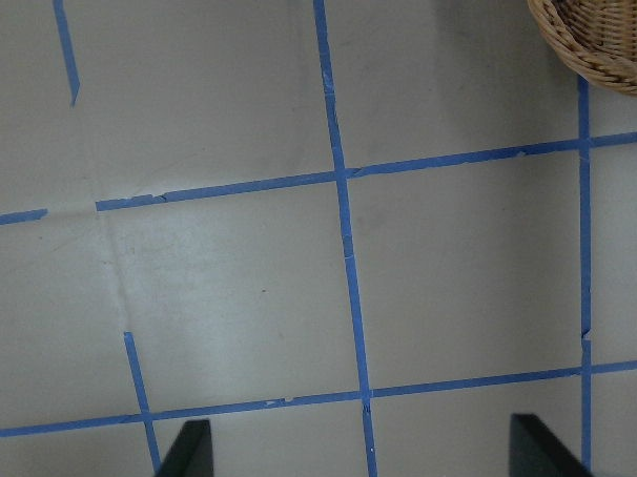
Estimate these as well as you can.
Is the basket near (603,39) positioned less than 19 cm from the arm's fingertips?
no
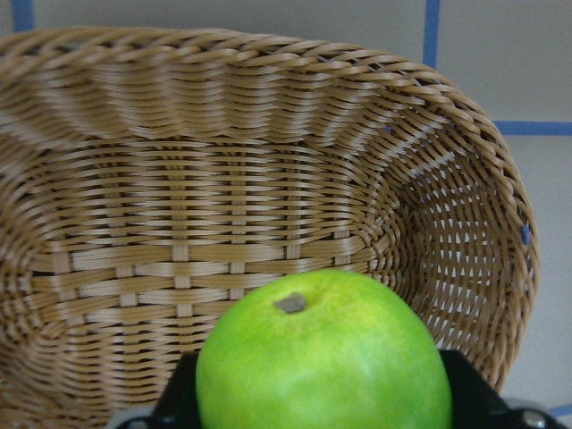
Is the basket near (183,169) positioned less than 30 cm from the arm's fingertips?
yes
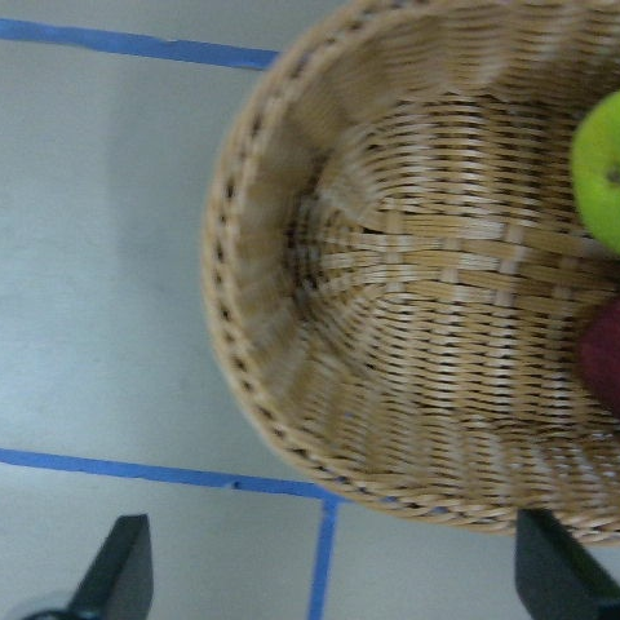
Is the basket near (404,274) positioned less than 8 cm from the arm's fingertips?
no
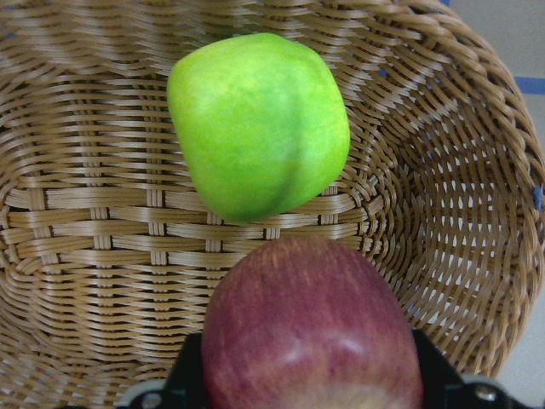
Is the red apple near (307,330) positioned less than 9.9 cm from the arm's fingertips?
yes
